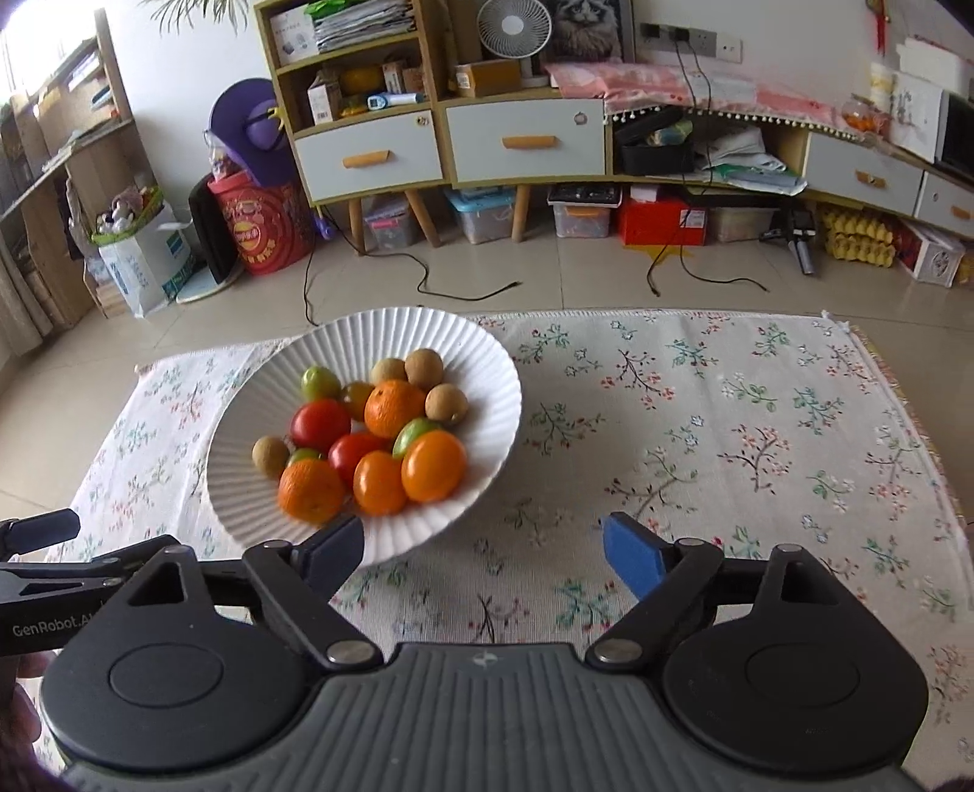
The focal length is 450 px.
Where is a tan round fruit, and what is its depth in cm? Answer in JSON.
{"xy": [448, 405], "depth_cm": 25.7}
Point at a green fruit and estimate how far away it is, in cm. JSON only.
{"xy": [417, 427], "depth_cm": 24.4}
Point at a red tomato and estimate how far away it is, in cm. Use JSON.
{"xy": [319, 421], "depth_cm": 27.0}
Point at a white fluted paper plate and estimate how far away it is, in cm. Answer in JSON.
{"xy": [346, 345], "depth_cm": 32.8}
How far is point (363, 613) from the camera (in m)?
0.221
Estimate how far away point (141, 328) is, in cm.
120.1
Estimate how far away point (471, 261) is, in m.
1.090
